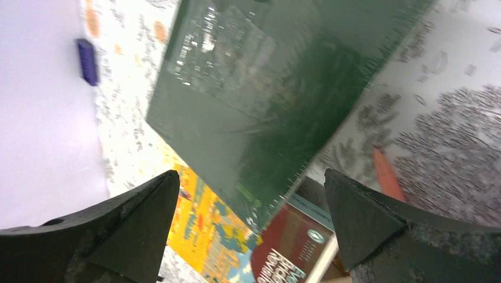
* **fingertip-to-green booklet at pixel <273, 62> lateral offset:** Right: 14 mm
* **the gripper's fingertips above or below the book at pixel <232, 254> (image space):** Above
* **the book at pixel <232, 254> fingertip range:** 116 mm
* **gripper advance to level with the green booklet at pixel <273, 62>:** 58 mm
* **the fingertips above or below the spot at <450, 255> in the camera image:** Above
